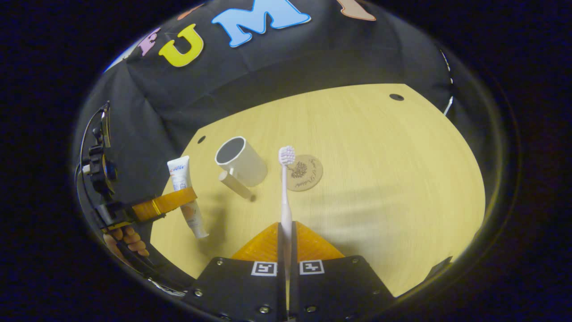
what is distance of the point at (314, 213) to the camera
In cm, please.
Roughly 23 centimetres.
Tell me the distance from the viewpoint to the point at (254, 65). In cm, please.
Roughly 45 centimetres.
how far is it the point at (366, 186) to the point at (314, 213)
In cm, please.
Roughly 11 centimetres.
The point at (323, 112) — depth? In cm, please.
Roughly 42 centimetres.
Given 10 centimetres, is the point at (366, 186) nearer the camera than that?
No.
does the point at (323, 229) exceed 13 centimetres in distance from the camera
Yes.
